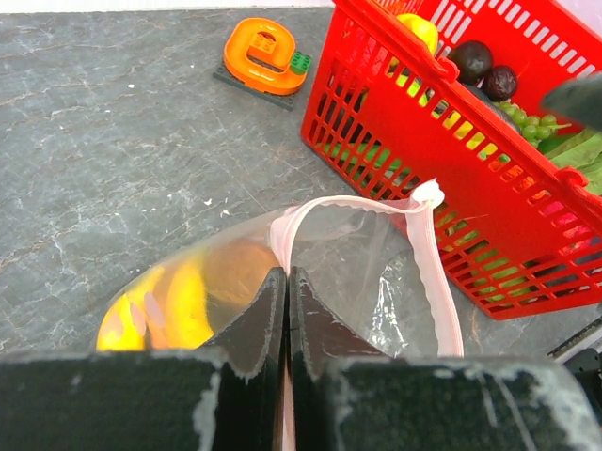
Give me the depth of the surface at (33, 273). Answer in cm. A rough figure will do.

Close to 40 centimeters.

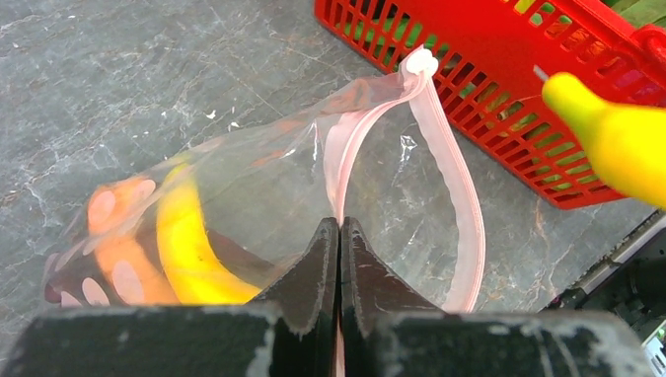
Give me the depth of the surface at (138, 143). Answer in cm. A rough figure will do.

Close to 41 centimeters.

